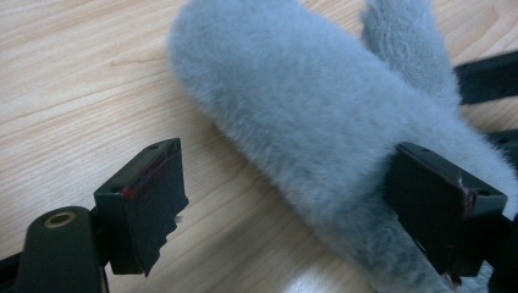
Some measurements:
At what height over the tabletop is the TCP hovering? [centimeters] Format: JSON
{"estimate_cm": 3.5}
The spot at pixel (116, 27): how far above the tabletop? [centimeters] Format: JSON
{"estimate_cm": 0.0}
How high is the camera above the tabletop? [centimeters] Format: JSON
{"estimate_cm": 13.9}
